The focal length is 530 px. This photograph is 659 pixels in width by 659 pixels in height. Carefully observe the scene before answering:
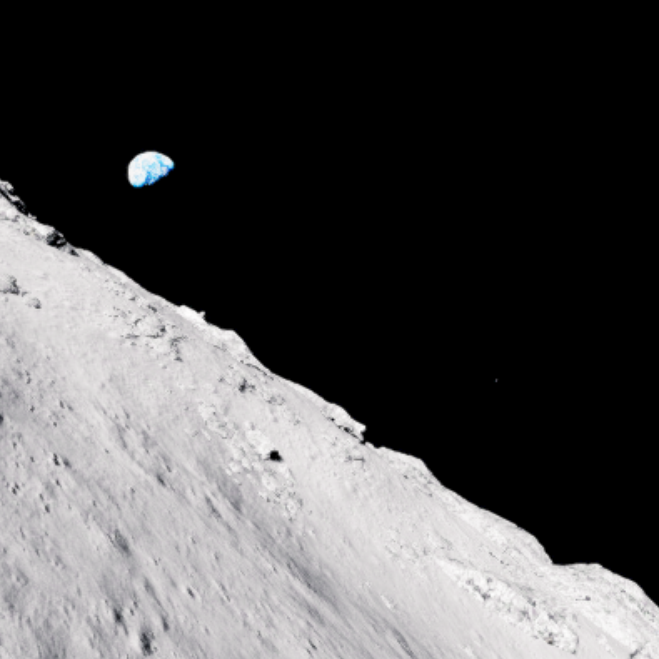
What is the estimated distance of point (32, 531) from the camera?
46.4ft

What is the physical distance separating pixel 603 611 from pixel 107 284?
57295mm

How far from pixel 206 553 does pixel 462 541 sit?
37.4 metres

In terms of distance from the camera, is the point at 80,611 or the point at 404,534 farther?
the point at 404,534

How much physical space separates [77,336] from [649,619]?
61.2 metres

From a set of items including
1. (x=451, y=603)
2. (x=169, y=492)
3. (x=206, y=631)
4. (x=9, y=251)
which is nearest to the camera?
(x=206, y=631)

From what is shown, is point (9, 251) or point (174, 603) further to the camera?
point (9, 251)

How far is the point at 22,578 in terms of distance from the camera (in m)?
12.4

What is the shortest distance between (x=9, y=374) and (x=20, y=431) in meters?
5.88

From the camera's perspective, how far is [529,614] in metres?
43.8

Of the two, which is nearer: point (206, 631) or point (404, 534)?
point (206, 631)

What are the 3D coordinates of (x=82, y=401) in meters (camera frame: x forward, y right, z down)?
(27.32, -13.12, 3.82)

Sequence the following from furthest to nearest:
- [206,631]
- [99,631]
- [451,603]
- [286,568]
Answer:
[451,603] → [286,568] → [206,631] → [99,631]

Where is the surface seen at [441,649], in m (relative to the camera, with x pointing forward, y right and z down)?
(32.88, 6.53, 19.18)

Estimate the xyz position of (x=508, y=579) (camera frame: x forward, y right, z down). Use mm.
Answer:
(47888, 15188, 21663)

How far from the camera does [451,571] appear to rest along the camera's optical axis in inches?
1734

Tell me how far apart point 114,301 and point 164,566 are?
3452 cm

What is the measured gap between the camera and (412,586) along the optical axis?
38603mm

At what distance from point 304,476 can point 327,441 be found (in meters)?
9.46

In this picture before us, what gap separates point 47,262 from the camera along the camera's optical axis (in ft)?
153

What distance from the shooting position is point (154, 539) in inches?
740

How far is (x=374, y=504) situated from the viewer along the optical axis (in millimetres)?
46349

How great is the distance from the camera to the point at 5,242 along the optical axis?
44674mm
